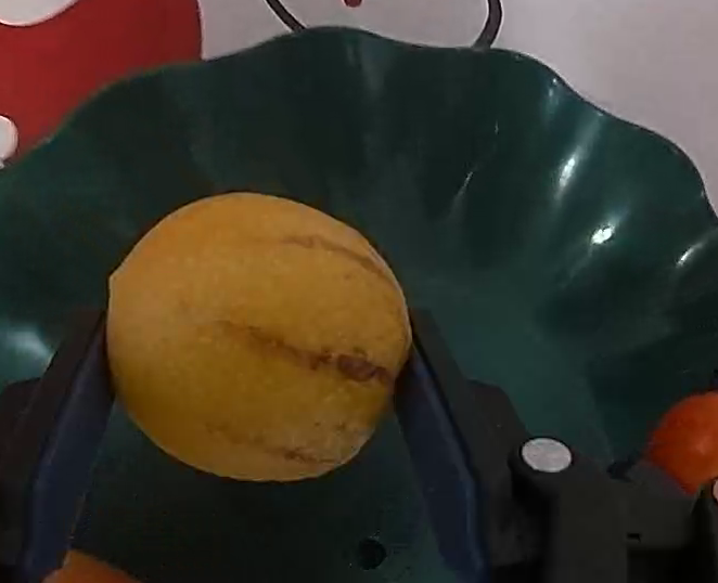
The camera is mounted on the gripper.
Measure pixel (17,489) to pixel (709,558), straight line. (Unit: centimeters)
8.3 cm
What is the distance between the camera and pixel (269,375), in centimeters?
9.4 cm
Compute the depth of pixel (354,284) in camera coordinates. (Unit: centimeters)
10.0 cm
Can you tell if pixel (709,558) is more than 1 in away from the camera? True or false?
True
